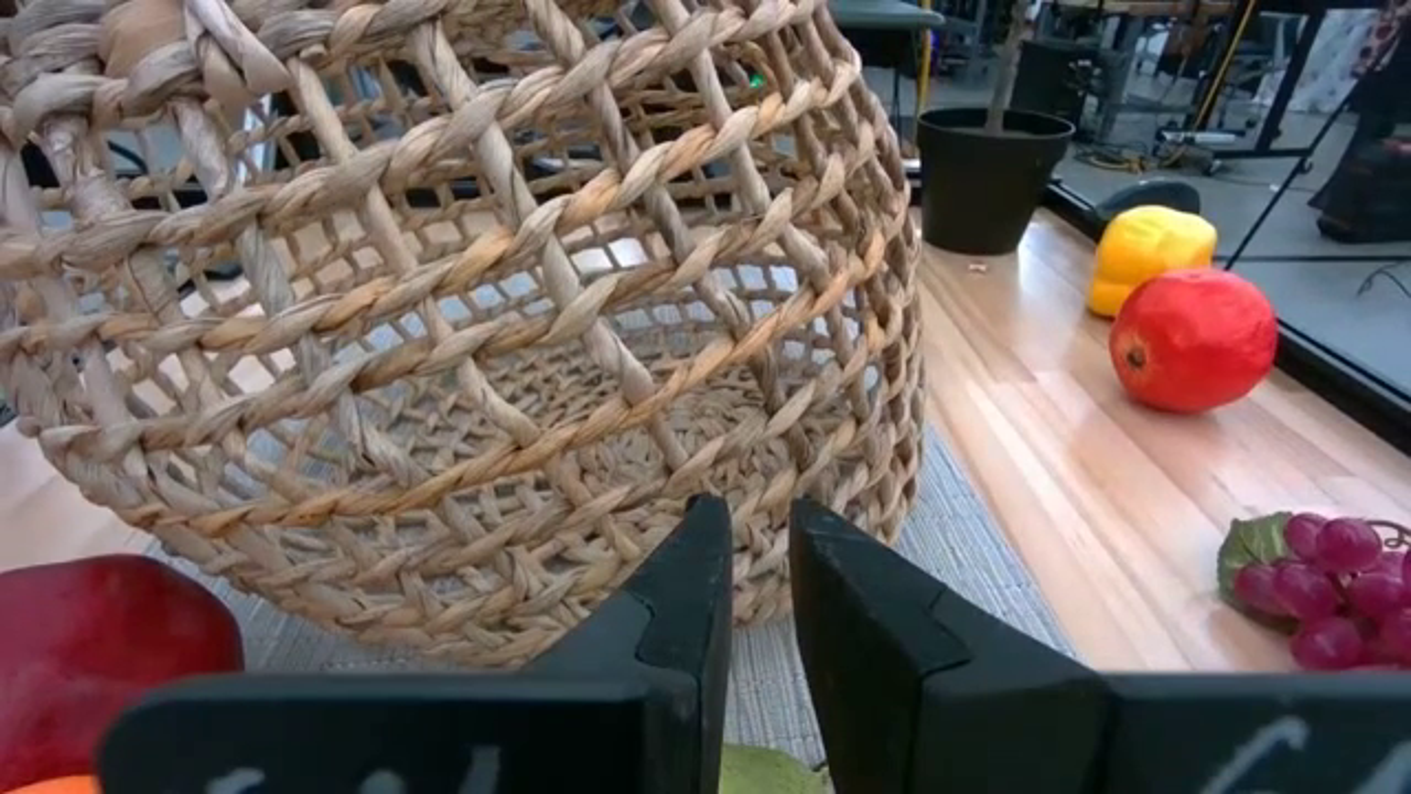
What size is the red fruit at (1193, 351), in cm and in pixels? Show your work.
Actual span: about 7.3 cm
Edge pixels: (1193, 270), (1193, 411)
Span in pixels = 411 - 270 = 141 px
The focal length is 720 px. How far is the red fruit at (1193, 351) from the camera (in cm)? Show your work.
Depth = focal length * actual span / span in pixels = 720 * 7.3 / 141 = 37.3 cm
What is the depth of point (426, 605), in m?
0.146
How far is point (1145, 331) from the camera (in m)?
0.374
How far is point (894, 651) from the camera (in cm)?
6.5
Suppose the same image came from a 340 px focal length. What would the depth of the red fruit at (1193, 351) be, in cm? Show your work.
Depth = focal length * actual span / span in pixels = 340 * 7.3 / 141 = 17.6 cm
